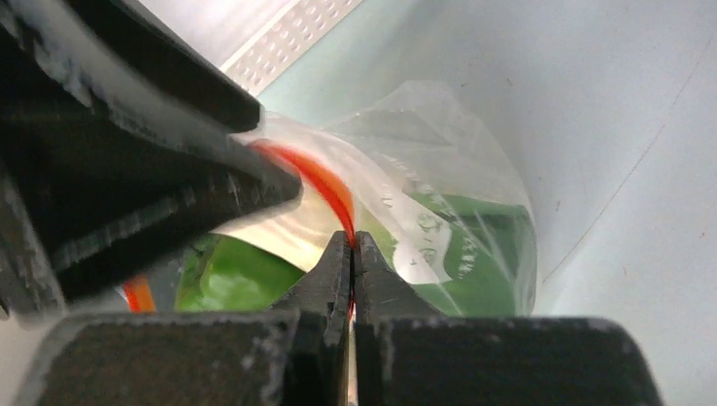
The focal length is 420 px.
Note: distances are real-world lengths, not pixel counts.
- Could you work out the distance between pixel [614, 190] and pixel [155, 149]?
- 0.344 m
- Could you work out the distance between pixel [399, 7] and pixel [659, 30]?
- 0.211 m
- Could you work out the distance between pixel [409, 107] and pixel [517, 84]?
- 0.092 m
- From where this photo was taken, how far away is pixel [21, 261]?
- 0.089 m
